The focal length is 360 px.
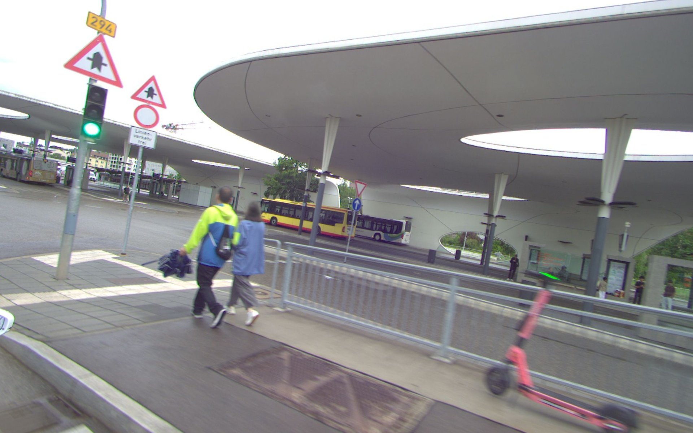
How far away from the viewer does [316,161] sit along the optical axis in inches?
1255

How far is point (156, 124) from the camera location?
9199 mm

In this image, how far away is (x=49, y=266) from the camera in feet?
21.9

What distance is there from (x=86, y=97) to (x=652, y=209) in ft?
109

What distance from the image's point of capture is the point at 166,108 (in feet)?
30.6

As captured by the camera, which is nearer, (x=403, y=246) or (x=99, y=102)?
(x=99, y=102)

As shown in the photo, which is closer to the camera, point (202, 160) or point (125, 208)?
point (125, 208)

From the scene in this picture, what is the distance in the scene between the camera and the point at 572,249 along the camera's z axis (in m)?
38.5

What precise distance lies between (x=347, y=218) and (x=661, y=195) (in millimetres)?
23929

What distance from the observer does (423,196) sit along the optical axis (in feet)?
151

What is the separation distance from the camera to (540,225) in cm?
4019

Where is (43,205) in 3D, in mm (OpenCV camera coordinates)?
(-18410, -1202, 21532)

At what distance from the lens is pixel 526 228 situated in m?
40.9

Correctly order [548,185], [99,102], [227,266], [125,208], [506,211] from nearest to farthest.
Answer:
[227,266] < [99,102] < [548,185] < [125,208] < [506,211]

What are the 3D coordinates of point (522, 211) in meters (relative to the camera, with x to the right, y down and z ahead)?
(19.99, -1.55, 40.73)

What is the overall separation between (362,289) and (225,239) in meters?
7.18

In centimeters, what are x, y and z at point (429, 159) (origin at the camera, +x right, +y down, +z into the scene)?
(527, -414, 2296)

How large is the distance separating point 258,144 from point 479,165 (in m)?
17.1

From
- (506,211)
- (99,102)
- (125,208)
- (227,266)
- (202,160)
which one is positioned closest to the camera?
(227,266)

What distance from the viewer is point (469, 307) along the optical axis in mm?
11568

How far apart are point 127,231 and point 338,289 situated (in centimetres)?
1041

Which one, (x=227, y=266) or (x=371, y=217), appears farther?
(x=371, y=217)

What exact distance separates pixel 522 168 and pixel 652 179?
626cm
